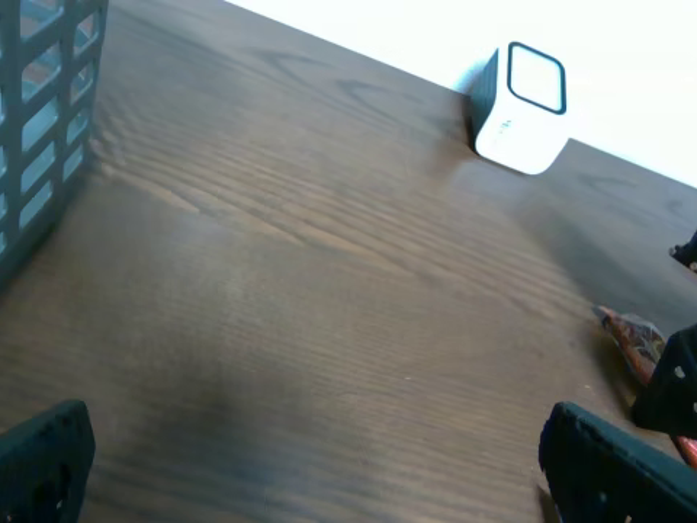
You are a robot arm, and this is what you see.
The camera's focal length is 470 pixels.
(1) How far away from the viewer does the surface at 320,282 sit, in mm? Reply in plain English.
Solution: 305 mm or so.
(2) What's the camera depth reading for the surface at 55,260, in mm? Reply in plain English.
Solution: About 239 mm from the camera.
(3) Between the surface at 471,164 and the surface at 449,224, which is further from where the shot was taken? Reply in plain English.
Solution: The surface at 471,164 lies farther out.
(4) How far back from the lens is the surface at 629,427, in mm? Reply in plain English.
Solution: Depth: 332 mm.
